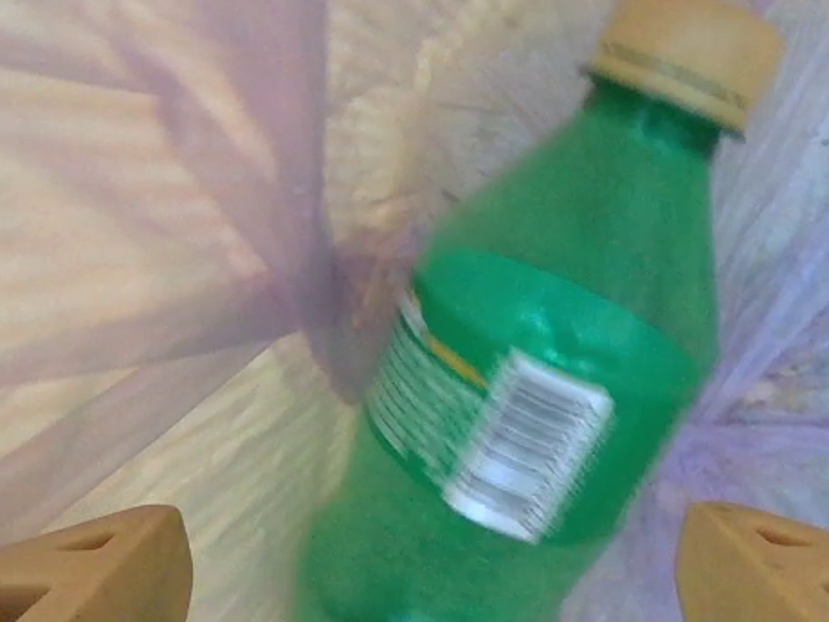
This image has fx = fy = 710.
How far across, left or right, is the green bottle from the jaws? Use a full sentence.
With respect to the gripper tips, the lateral displacement of the green bottle is 0.018m to the right.
Forward distance along the gripper's axis, fingertips to the green bottle? Use a full sentence.
To be level with the green bottle, the gripper must still advance 0.031m.
